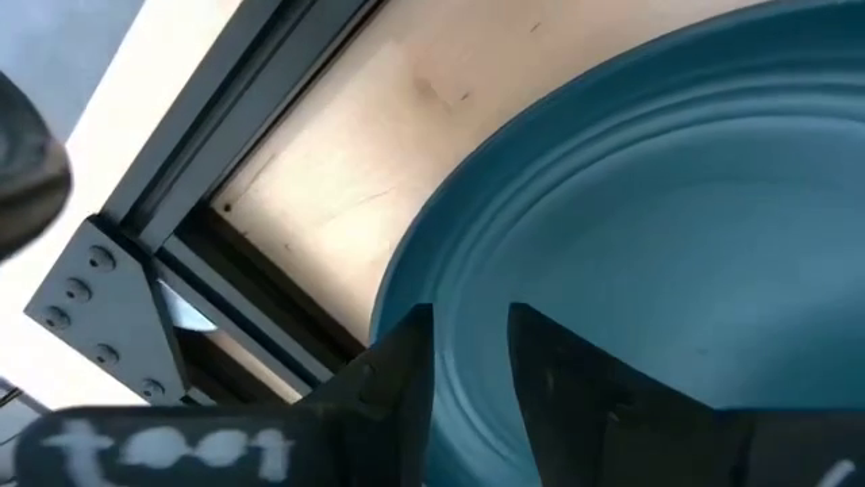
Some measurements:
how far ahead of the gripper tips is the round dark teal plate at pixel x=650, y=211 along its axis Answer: 0.016 meters
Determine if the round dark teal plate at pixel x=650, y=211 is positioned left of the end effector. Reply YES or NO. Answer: NO
